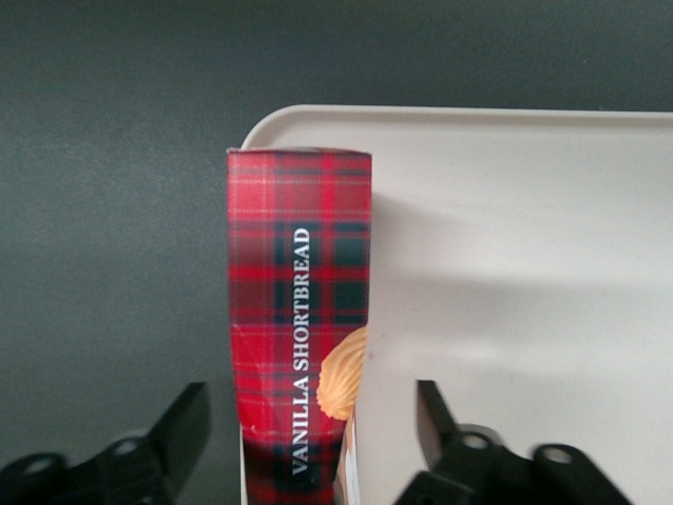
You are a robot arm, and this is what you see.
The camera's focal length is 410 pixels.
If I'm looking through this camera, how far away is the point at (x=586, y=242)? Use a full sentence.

The point at (x=586, y=242) appears at a camera distance of 0.222 m.

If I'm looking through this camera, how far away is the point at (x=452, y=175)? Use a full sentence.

The point at (x=452, y=175) appears at a camera distance of 0.217 m.

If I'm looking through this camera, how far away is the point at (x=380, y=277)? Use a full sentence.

The point at (x=380, y=277) appears at a camera distance of 0.219 m.

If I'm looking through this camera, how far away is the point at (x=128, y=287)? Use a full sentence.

The point at (x=128, y=287) appears at a camera distance of 0.216 m.

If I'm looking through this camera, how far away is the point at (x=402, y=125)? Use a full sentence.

The point at (x=402, y=125) appears at a camera distance of 0.214 m.

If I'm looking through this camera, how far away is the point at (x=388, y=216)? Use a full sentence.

The point at (x=388, y=216) appears at a camera distance of 0.217 m.

